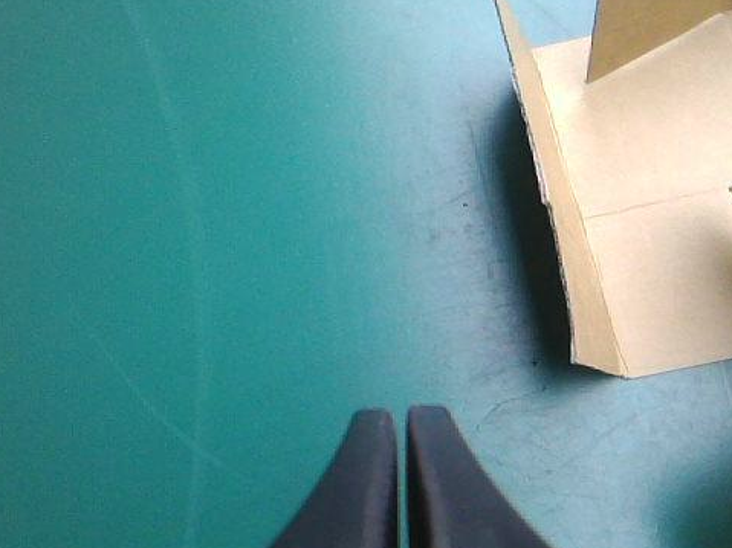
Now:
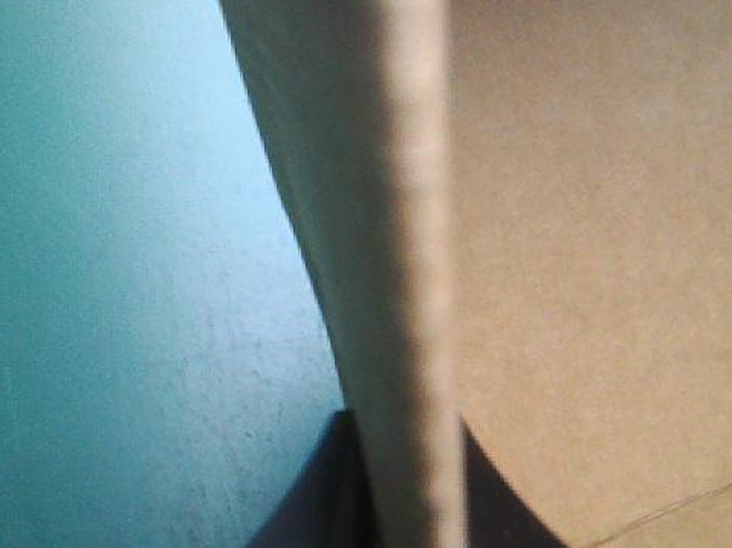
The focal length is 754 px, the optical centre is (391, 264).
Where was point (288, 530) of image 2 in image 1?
on the gripper
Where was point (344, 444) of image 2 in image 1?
on the gripper
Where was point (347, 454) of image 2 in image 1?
on the gripper
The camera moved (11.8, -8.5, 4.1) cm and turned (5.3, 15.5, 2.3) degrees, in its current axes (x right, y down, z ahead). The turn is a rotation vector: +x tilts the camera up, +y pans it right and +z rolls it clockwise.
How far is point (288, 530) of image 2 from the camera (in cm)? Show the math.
In image 1: it moves with the camera, so can't triangulate
Depth by eye ≈ 8.2 cm
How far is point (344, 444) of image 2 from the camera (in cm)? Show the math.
In image 1: it moves with the camera, so can't triangulate
Depth by eye ≈ 10.1 cm
